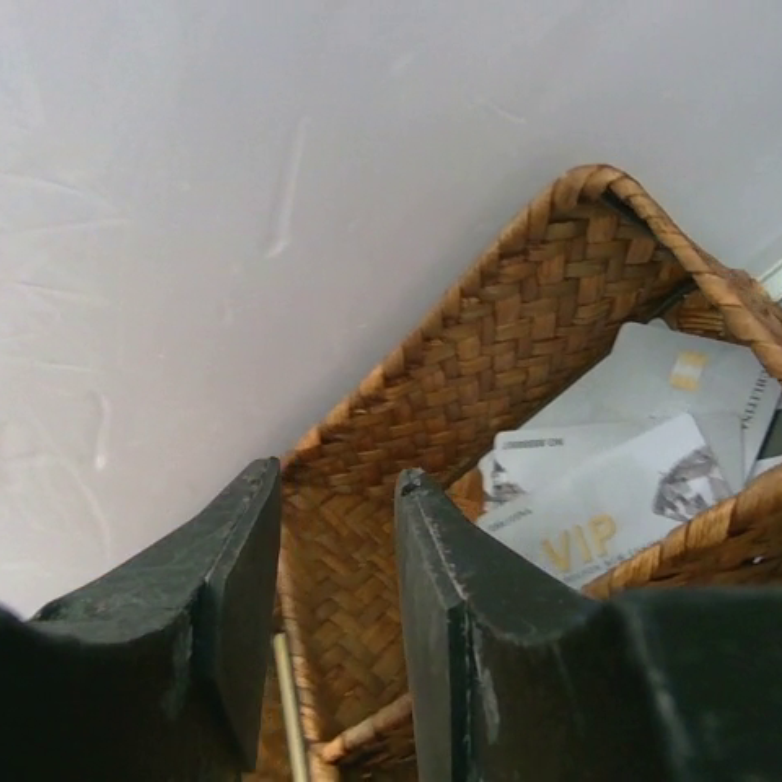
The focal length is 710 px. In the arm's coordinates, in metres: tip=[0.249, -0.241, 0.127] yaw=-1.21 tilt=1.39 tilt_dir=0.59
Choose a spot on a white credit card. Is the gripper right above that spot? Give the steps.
White credit card: at (577, 525)
Where the gripper would land: (619, 548)
Offset right in the image ≈ -0.014 m
Offset up in the image ≈ 0.009 m
Image right, in the arm's axes = (cos(yaw), sin(yaw)) = (cos(-1.21), sin(-1.21)) = (0.353, -0.936)
Image up, in the arm's axes = (-sin(yaw), cos(yaw)) = (0.936, 0.353)
Move = offset right × image right + offset up × image up = -0.014 × (0.353, -0.936) + 0.009 × (0.936, 0.353) = (0.003, 0.016) m
Goal = tip + move = (0.249, -0.241) + (0.003, 0.016) = (0.252, -0.225) m
Length of the move = √(0.003² + 0.016²) = 0.016 m
Lined up (within 0.02 m)? 0.016 < 0.02, so yes
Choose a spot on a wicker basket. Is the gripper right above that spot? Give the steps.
Wicker basket: at (592, 264)
Where the gripper would land: (619, 548)
Offset right in the image ≈ 0.025 m (measured in the arm's xy plane; from this camera angle, the point appears left of the landing spot)
Offset up in the image ≈ 0.074 m
Image right, in the arm's axes = (cos(yaw), sin(yaw)) = (cos(-1.21), sin(-1.21)) = (0.353, -0.936)
Image up, in the arm's axes = (-sin(yaw), cos(yaw)) = (0.936, 0.353)
Move = offset right × image right + offset up × image up = 0.025 × (0.353, -0.936) + 0.074 × (0.936, 0.353) = (0.078, 0.003) m
Goal = tip + move = (0.249, -0.241) + (0.078, 0.003) = (0.327, -0.238) m
Length of the move = √(0.078² + 0.003²) = 0.078 m
Lined up (within 0.02 m)? 0.078 ≥ 0.02, so no
